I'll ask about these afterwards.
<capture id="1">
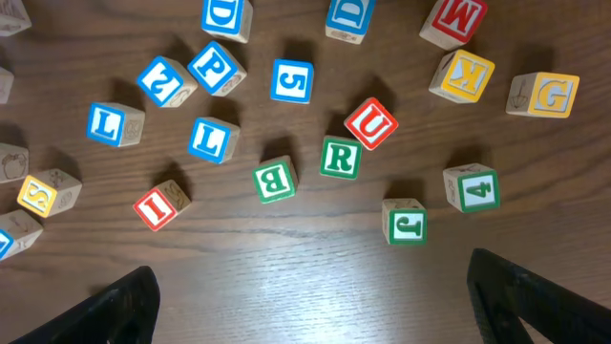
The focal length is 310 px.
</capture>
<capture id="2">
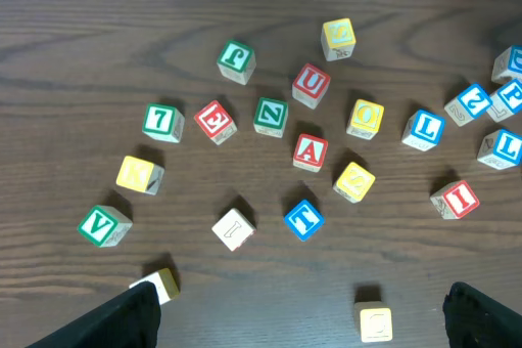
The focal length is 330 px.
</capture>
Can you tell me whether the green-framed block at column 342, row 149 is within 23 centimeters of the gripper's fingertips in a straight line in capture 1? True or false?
true

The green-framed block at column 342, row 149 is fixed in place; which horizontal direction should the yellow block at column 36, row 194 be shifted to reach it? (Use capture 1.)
right

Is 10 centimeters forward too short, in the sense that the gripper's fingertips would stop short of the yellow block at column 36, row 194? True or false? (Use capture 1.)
true

